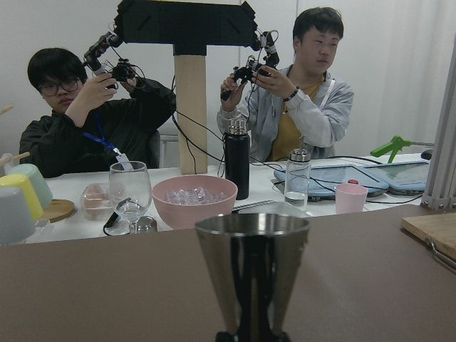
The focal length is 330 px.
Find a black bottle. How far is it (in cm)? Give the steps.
Location: (236, 138)
Opposite edges: (225, 158), (249, 158)
Apparent size = 249 - 225 = 24 px
Real size ~ 6.5 cm
Distance = focal length * real size / apparent size = 330 * 6.5 / 24 = 89.4 cm
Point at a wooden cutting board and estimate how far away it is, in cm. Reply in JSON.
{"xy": [437, 227], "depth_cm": 53.7}
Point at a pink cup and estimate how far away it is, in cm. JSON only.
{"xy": [350, 195], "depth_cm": 78.5}
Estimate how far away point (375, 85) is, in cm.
273.9
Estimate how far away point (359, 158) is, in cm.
134.5
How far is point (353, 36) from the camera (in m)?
2.567
